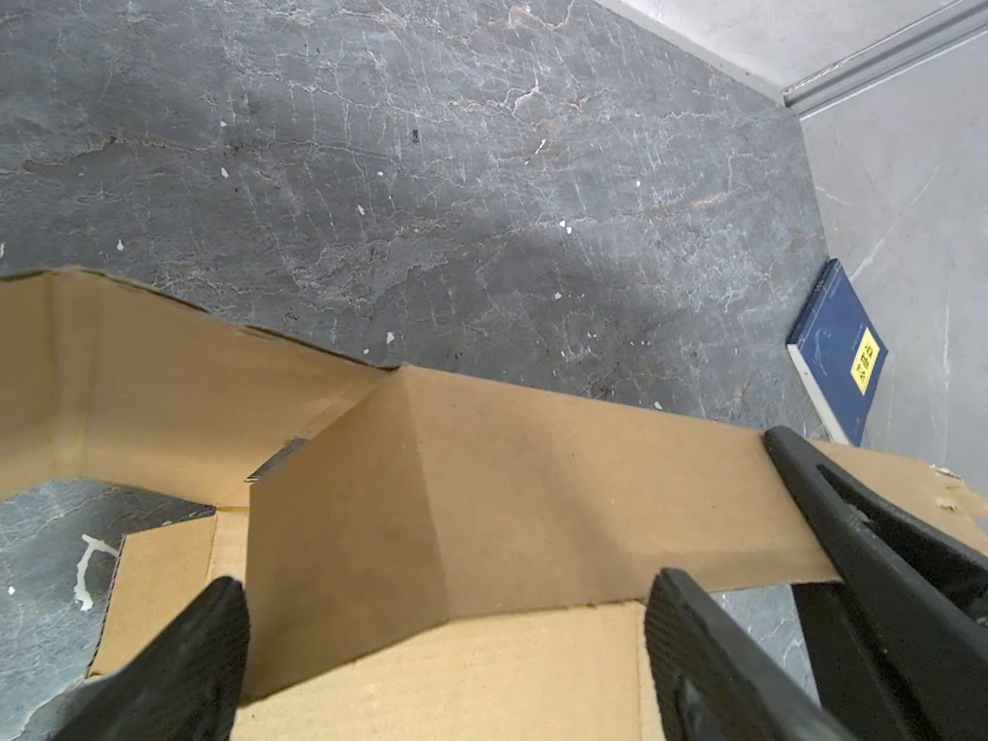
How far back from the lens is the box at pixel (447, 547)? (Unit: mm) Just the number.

85

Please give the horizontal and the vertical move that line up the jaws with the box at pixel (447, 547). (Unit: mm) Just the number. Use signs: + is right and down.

0, -18

